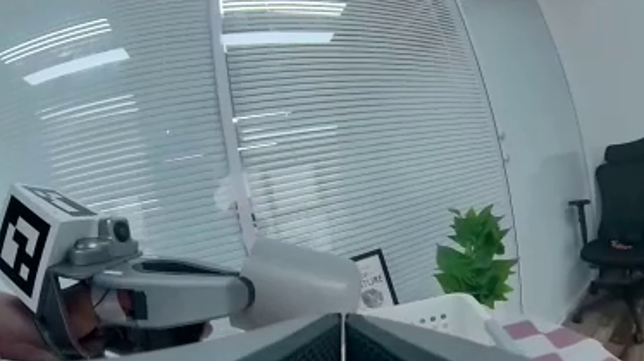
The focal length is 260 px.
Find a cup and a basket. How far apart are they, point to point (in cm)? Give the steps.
Cup: pixel (303, 279), depth ≈ 17.2 cm
Basket: pixel (429, 317), depth ≈ 35.4 cm
Offset in the image plane ≈ 19.7 cm
Depth offset = 35.4 − 17.2 = 18.2 cm
Straight-line distance = √(offset in the image plane² + depth offset²) = √(19.7² + 18.2²) = 26.8 cm
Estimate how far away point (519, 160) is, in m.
1.132
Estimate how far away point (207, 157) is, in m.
0.645
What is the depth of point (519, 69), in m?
1.224
